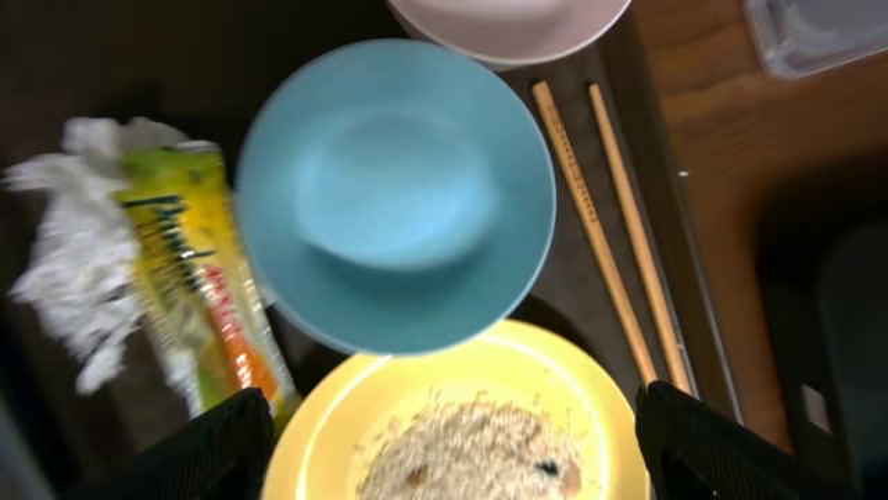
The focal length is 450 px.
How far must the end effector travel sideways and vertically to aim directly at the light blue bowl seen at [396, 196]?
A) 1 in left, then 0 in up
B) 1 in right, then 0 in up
A) 1 in left, then 0 in up
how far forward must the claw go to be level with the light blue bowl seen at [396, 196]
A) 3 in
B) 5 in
B) 5 in
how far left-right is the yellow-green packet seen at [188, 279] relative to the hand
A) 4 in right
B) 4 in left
B) 4 in left
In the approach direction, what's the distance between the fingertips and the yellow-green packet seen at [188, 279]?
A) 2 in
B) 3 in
B) 3 in
